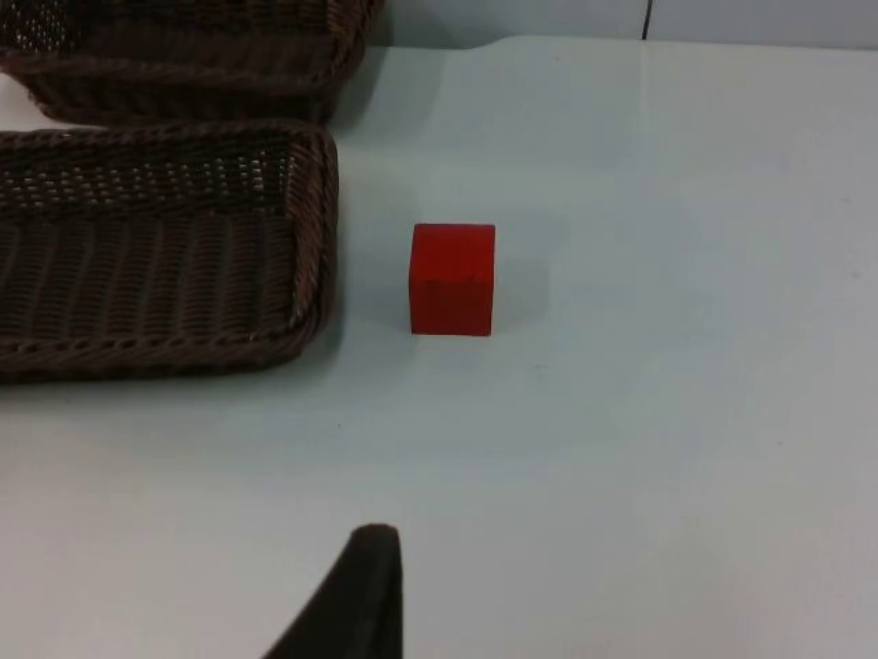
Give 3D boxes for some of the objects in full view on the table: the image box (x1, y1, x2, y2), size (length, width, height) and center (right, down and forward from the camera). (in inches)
red cube: [409, 224, 495, 336], [1.9, 1.6, 2.1], [0.3, -1.0, 19.8] in

